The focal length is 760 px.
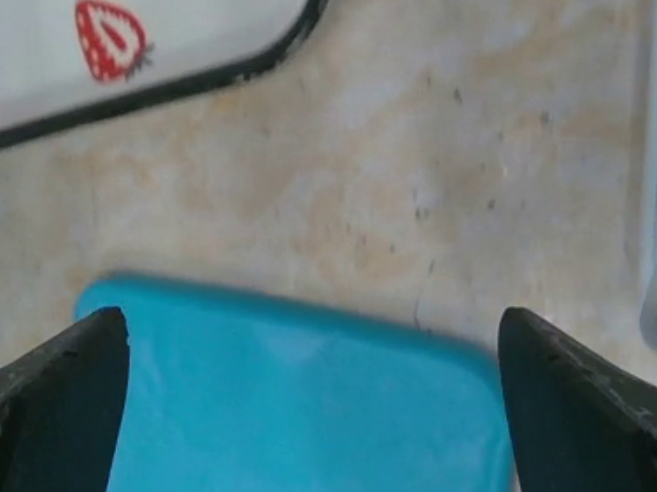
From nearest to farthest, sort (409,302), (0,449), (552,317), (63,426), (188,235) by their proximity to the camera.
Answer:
(0,449)
(63,426)
(552,317)
(409,302)
(188,235)

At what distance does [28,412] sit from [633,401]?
7.7 centimetres

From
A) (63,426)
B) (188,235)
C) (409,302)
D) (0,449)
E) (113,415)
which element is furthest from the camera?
(188,235)

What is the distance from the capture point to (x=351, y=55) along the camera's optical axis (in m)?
0.26

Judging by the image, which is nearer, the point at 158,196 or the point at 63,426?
the point at 63,426

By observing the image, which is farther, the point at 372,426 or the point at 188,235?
the point at 188,235

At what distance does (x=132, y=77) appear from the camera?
0.29 m

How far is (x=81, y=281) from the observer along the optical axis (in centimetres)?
32.6

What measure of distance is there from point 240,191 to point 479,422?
119 millimetres

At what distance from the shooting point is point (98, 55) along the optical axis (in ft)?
0.98

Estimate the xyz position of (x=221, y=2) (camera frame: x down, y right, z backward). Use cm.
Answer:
(-8.8, -3.9, -27.2)

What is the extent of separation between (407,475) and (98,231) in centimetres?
15.9

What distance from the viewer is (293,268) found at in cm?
28.1

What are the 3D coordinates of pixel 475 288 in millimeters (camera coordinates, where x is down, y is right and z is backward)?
(14, 49, -253)

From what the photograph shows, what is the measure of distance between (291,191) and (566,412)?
0.593ft

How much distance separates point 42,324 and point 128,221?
71mm

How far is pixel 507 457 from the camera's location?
0.819 feet

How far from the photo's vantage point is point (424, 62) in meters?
0.25

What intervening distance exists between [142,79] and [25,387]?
0.679ft

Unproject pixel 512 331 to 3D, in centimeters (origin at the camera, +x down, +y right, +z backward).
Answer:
(1.5, 3.3, -13.7)

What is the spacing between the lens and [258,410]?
288 mm

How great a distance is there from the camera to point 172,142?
29.5cm

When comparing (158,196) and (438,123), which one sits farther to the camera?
(158,196)
